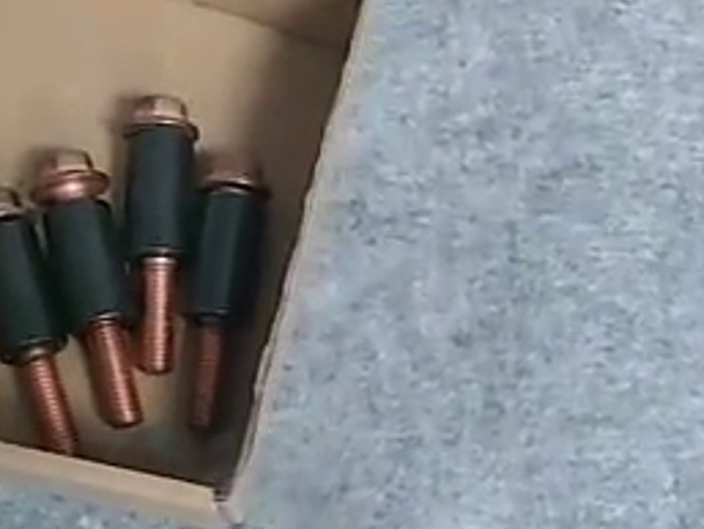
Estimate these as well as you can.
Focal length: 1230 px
- What's the distance to point <61, 15> from the camera position (cm)?
- The camera is separated from point <61, 15> by 36.5cm.
- What's the distance to point <478, 505> from the camera position (cm)?
- The camera is separated from point <478, 505> by 32.1cm.
- What's the distance to point <72, 89> from the camera position (cm)?
- The camera is separated from point <72, 89> by 35.8cm.
- What's the distance to point <686, 174> from the camera position (cm)?
- The camera is separated from point <686, 174> by 35.4cm.
- What's the distance to point <653, 198> from the camera position (cm)?
- The camera is separated from point <653, 198> by 35.2cm.
